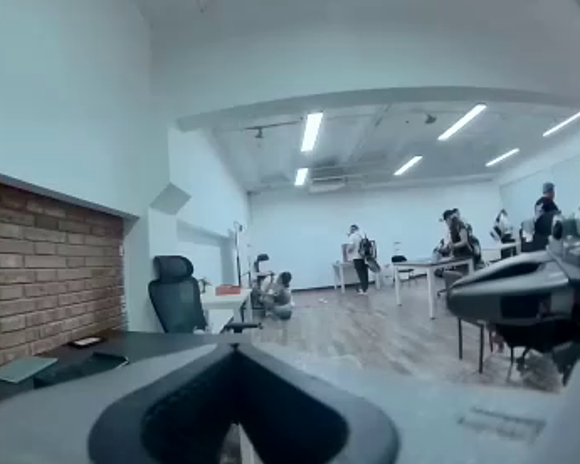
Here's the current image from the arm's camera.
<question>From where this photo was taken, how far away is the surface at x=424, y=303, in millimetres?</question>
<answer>~4197 millimetres</answer>
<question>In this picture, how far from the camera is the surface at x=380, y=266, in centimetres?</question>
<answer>~562.9 centimetres</answer>
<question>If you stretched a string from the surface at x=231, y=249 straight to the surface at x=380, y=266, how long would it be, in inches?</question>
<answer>~130.7 inches</answer>
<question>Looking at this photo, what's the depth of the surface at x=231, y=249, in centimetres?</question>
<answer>~423.1 centimetres</answer>
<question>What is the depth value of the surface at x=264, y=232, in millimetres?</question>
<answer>~5438 millimetres</answer>
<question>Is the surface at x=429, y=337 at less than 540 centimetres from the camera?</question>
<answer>yep</answer>
